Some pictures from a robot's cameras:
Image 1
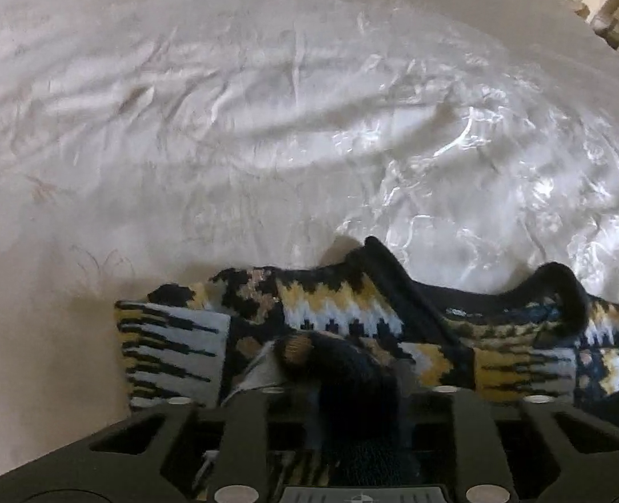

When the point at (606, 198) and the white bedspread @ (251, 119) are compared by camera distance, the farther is the point at (606, 198).
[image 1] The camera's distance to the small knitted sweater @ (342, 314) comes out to 0.233 m.
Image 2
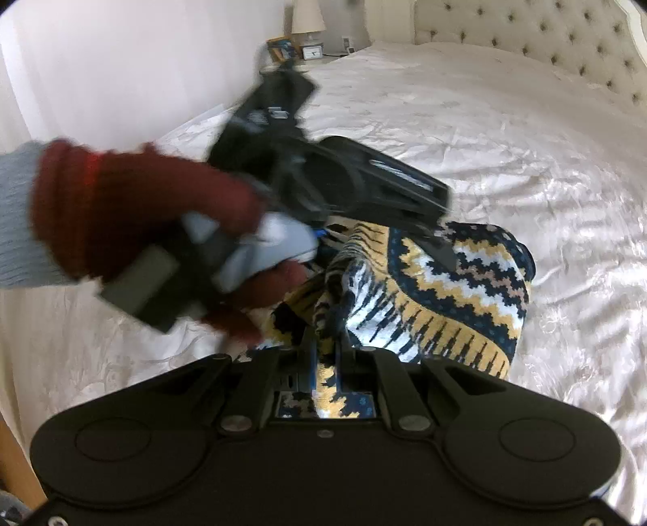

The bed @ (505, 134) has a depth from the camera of 0.539 m.
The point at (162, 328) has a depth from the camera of 0.144 m.
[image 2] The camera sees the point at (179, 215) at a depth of 0.131 m.
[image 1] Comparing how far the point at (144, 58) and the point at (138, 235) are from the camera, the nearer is the point at (138, 235).
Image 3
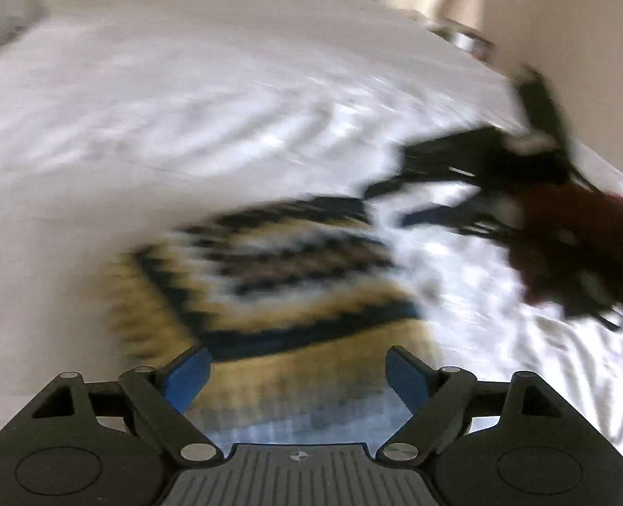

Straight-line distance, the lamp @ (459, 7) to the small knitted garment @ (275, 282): 1.896 m.
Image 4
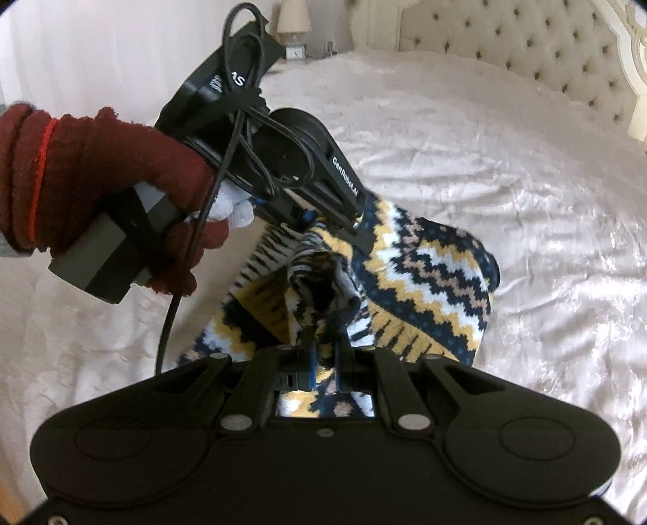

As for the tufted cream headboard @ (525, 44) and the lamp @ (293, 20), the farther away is the lamp.
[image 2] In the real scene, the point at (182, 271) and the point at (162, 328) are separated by 0.036 m, point to point.
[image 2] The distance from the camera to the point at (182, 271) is 0.139 m.
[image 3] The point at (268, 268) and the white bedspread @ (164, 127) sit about 0.288 m from each other.
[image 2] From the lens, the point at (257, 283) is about 0.163 m away.
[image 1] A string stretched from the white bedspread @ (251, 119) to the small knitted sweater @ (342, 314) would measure 0.200 m.
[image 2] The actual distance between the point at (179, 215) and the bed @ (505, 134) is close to 0.673 m.
